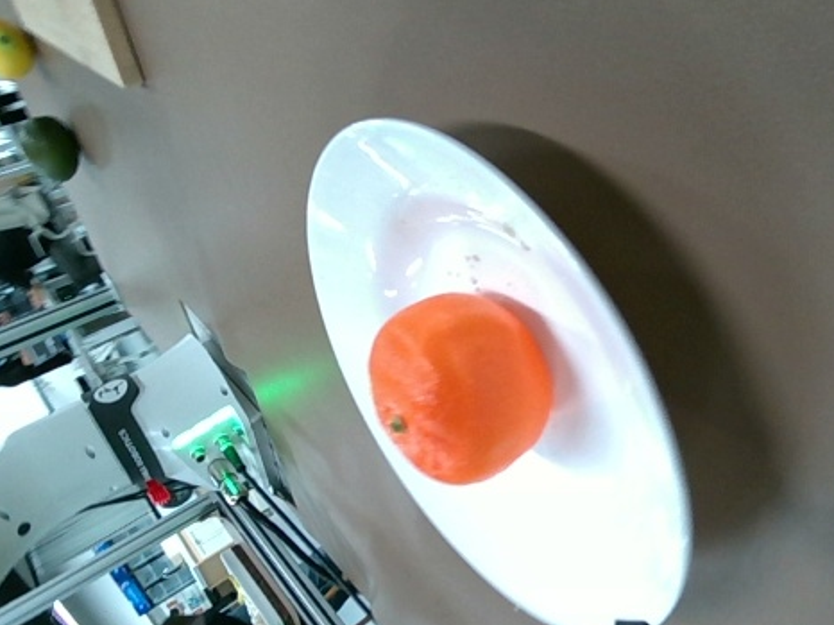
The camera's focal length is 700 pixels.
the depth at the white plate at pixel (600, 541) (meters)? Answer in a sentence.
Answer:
The white plate at pixel (600, 541) appears at a camera distance of 0.258 meters.
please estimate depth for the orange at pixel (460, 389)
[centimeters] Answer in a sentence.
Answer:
The orange at pixel (460, 389) has a depth from the camera of 23.8 centimeters.
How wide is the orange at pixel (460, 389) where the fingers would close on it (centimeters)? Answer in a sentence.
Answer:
From the image, the width of the orange at pixel (460, 389) is estimated at 6.6 centimeters.
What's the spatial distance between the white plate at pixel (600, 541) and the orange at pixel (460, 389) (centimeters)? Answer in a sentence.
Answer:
The straight-line distance between the white plate at pixel (600, 541) and the orange at pixel (460, 389) is 7.9 centimeters.
